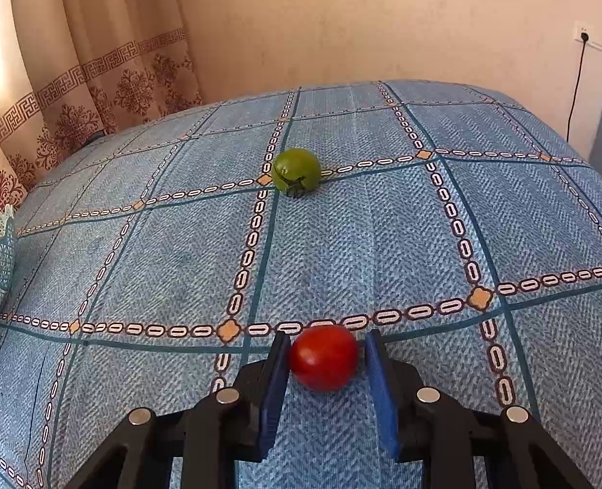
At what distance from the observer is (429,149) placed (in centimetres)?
21.3

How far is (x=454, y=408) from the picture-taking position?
0.063 meters

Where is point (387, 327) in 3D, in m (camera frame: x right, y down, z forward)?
(0.039, 0.037, 0.127)

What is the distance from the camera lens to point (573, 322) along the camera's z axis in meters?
0.097

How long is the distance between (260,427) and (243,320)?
0.268 ft

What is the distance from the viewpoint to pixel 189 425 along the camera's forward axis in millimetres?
62

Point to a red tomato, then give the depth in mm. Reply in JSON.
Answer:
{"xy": [324, 358], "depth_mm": 103}

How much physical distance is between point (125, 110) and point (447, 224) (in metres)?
0.839

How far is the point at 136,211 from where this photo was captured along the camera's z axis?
0.243m

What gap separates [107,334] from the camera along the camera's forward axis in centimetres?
15.1

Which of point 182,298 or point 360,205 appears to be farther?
point 360,205

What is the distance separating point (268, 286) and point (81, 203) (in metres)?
0.272

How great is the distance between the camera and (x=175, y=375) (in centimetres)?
13.0

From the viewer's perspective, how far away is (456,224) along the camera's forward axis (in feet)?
0.520

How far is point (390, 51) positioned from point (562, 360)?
3.402 feet

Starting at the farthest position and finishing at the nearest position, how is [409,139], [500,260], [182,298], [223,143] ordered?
1. [223,143]
2. [409,139]
3. [182,298]
4. [500,260]

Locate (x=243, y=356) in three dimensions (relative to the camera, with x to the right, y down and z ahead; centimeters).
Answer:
(-2.8, 5.2, 13.2)

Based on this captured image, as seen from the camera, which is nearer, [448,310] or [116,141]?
[448,310]
